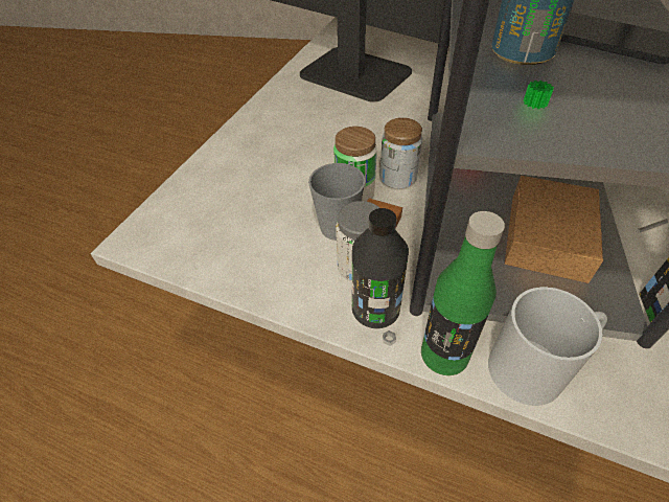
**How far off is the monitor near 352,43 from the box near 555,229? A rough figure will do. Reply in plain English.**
It comes to 0.59m.

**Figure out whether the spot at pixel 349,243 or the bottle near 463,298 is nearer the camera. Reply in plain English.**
The bottle near 463,298 is in front.

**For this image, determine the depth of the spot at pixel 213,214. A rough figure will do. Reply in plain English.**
About 0.74m from the camera.

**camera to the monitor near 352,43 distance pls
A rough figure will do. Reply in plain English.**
0.95m from the camera.

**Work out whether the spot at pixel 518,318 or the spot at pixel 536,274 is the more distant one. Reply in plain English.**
Probably the spot at pixel 536,274.

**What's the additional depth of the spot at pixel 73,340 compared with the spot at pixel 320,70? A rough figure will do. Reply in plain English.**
About 0.56m further away.

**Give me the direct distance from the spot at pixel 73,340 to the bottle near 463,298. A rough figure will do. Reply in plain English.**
Somewhere around 1.59m.

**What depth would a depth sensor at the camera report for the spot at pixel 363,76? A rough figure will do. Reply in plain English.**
It's roughly 1.01m from the lens.

